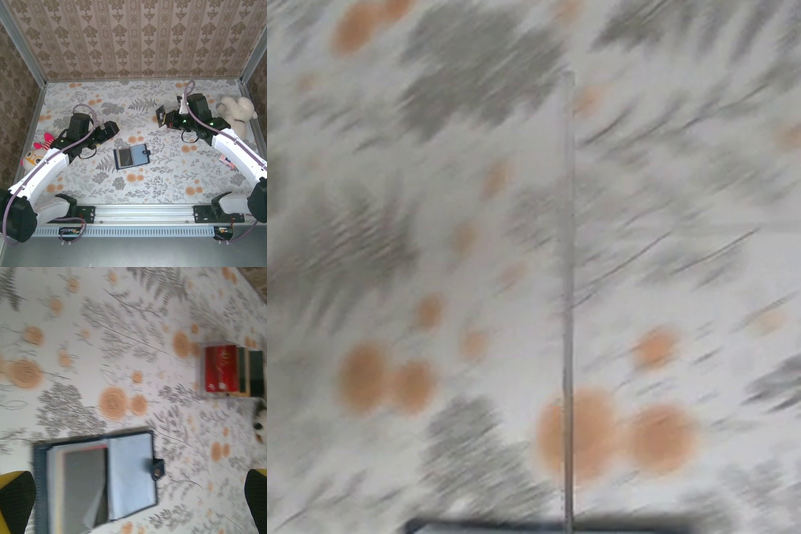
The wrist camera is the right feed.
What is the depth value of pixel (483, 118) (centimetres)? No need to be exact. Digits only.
43
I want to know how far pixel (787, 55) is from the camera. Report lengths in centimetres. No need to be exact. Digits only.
33
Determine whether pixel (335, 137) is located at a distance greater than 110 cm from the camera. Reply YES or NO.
NO
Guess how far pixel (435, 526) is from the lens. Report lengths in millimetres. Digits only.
367
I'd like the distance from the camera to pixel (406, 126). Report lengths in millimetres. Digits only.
467
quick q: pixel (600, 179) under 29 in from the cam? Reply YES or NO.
YES
